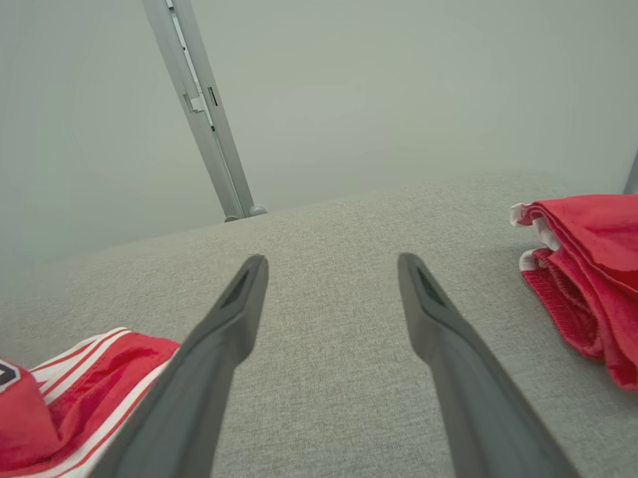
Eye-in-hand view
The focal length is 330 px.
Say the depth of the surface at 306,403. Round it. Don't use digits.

Eight inches.

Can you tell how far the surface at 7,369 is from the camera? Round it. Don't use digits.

Eight inches.

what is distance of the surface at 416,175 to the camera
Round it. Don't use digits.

Twenty-nine inches.

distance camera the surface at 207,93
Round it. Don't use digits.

Twenty-four inches.

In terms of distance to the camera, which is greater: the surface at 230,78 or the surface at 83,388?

The surface at 230,78.

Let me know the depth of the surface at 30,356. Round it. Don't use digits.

Ten inches.

